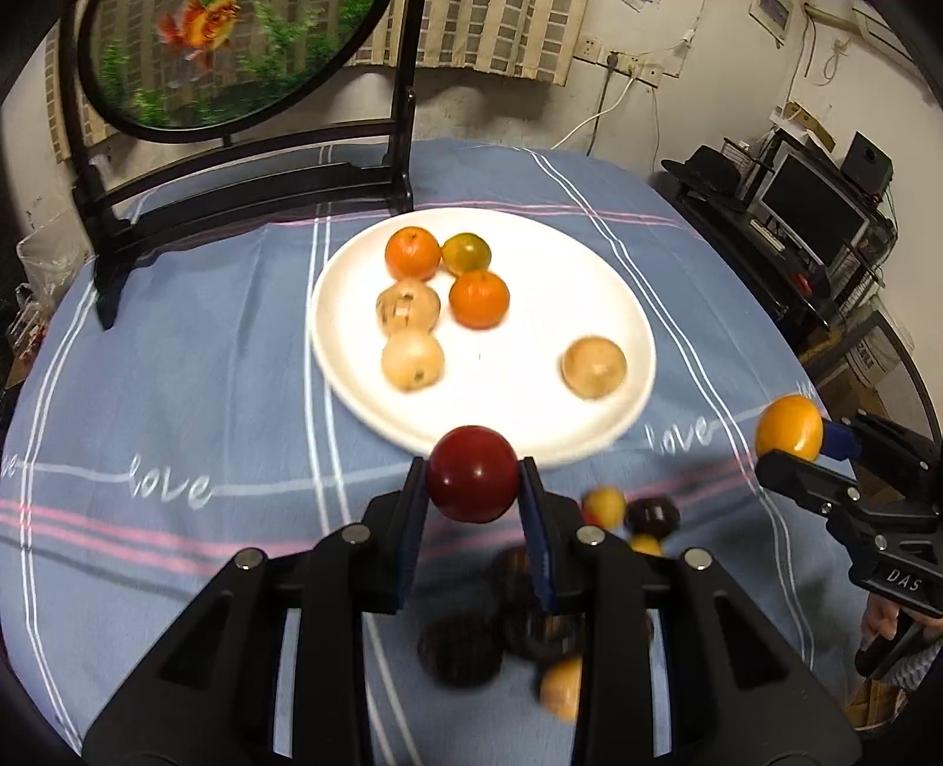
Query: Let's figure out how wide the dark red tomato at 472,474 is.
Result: Edge to edge, the dark red tomato at 472,474 spans 2.9 cm.
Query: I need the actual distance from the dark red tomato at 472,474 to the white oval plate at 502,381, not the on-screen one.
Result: The direct distance between the dark red tomato at 472,474 and the white oval plate at 502,381 works out to 14.6 cm.
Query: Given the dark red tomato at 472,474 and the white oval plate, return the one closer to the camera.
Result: Checking the dark red tomato at 472,474 against the white oval plate, the one with less depth is the dark red tomato.
